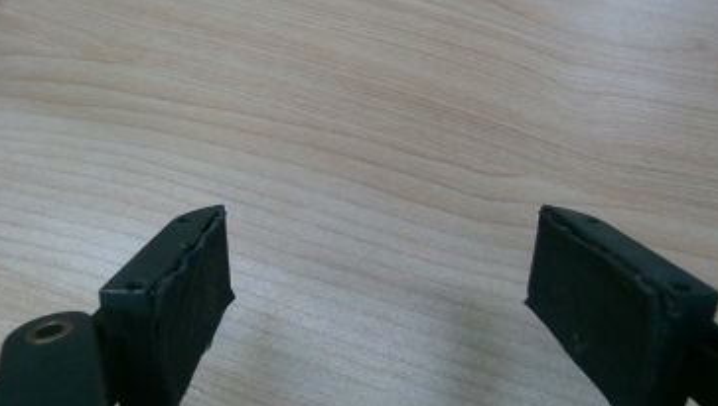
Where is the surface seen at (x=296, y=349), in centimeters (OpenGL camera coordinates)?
(-1.7, -4.1, -11.8)

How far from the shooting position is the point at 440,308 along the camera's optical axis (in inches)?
4.91

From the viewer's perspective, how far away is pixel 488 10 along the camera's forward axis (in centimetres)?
19.2

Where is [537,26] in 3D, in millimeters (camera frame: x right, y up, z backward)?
(77, 77, -188)

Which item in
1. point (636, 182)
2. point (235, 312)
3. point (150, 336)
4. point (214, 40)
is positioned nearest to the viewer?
point (150, 336)

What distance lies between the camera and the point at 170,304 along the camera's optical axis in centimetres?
6.6

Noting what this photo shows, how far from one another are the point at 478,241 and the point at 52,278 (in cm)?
13.1

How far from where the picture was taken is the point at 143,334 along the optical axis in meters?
0.062

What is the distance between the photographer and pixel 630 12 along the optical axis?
194 millimetres

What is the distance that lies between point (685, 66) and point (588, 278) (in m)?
0.151

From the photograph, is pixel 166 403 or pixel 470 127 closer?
pixel 166 403

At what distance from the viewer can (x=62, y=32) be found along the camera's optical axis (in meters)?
0.178

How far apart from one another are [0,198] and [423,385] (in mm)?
148

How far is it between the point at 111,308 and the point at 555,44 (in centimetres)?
18.8

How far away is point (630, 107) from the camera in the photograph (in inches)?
6.53

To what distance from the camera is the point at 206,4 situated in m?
0.190

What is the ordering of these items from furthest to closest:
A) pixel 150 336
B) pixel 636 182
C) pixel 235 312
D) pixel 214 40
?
1. pixel 214 40
2. pixel 636 182
3. pixel 235 312
4. pixel 150 336

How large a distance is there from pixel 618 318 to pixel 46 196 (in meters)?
0.163

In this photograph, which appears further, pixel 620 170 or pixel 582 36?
pixel 582 36

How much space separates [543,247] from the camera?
9.1 cm

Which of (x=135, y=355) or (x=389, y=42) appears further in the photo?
(x=389, y=42)

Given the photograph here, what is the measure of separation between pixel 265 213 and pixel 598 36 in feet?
0.522

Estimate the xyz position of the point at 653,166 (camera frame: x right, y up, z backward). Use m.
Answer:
(0.102, 0.013, -0.152)
